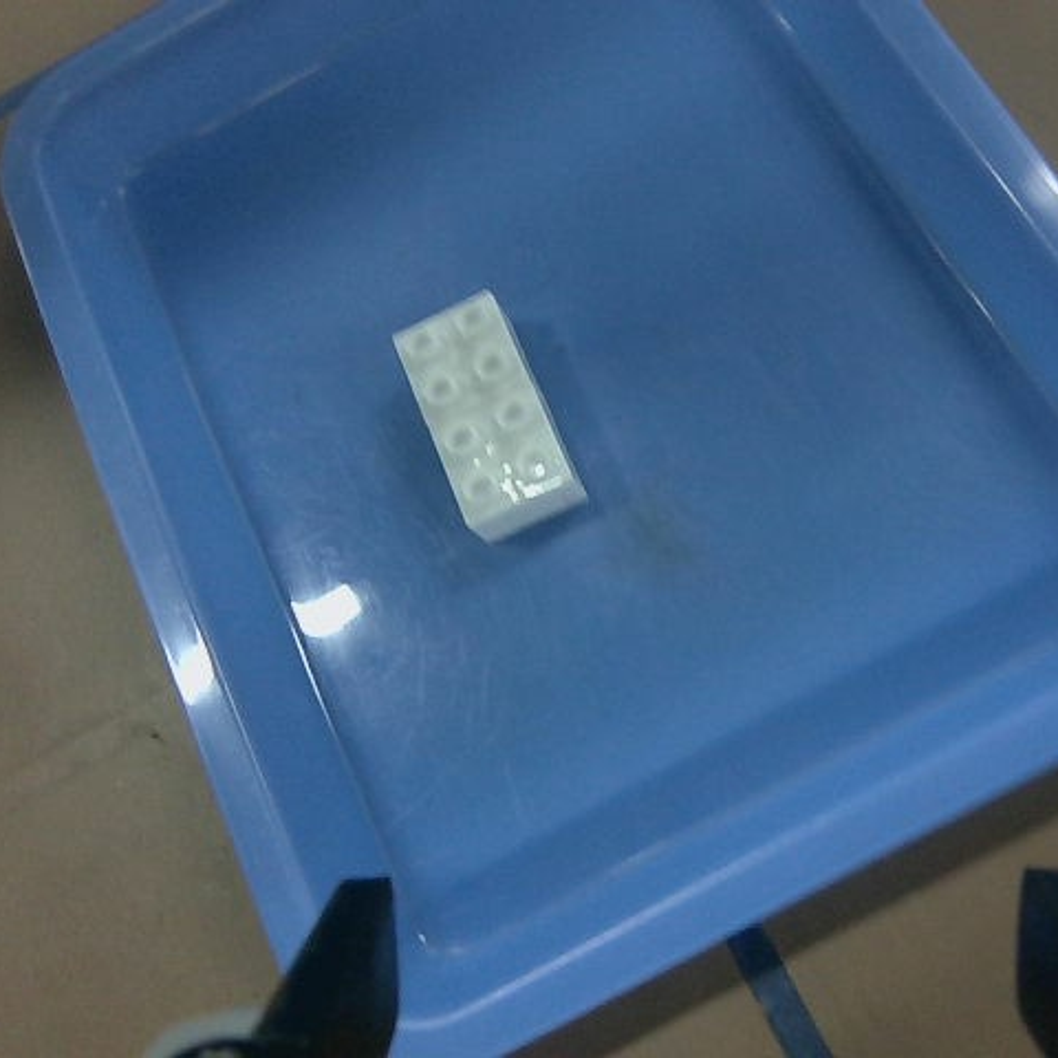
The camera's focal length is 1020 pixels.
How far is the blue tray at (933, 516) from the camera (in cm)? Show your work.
Real size ≈ 26.2 cm
Opposite edges: (156, 620), (1040, 162)
Size in pixels = √((1040 − 156)² + (620 − 162)²) = 996 px
Distance from the camera = focal length × real size ÷ size in pixels = 1020 × 26.2 ÷ 996 = 26.8 cm
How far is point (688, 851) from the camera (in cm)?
25.5
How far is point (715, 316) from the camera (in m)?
0.301
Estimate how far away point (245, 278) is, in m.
0.335
